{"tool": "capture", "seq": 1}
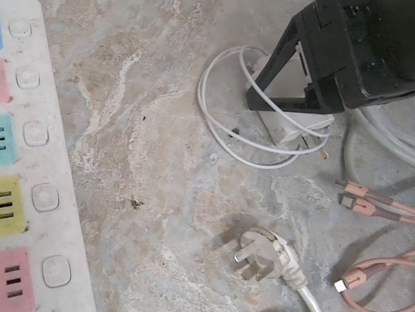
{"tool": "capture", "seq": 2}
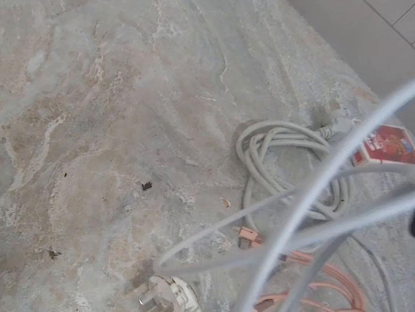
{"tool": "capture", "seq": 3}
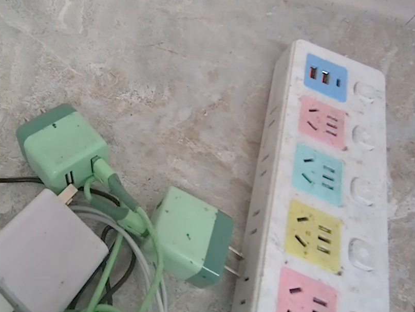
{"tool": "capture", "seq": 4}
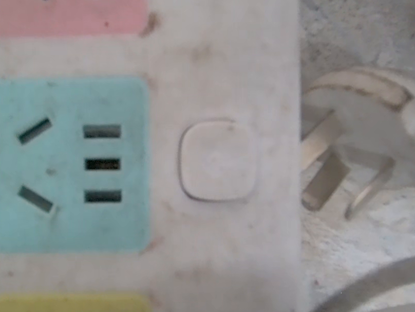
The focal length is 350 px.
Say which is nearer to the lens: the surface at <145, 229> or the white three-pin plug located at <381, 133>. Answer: the surface at <145, 229>
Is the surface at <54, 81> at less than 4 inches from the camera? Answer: yes
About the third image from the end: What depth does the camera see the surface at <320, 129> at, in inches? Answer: 18 inches
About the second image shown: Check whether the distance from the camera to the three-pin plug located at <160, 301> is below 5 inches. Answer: no
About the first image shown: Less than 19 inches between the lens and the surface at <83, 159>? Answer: yes
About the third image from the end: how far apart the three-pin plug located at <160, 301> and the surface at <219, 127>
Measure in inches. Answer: 8 inches
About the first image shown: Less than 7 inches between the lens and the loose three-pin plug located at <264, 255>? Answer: no
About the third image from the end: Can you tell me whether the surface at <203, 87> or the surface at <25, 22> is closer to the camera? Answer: the surface at <25, 22>
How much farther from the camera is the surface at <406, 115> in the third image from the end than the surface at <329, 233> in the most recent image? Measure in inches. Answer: 21 inches
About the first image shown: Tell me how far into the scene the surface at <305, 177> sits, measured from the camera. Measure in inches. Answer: 13 inches
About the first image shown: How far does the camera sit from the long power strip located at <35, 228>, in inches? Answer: 7 inches
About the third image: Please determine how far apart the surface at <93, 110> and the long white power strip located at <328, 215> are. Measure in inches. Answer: 7 inches
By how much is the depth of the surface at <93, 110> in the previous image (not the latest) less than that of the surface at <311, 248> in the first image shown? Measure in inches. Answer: 2 inches
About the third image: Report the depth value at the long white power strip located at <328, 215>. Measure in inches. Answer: 10 inches
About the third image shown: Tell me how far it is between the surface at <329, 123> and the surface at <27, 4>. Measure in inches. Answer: 10 inches
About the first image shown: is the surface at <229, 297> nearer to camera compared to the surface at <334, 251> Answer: yes
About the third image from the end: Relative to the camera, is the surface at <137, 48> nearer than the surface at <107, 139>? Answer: no
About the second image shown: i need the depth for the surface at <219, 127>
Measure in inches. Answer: 16 inches
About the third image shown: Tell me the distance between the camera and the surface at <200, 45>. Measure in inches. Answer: 12 inches
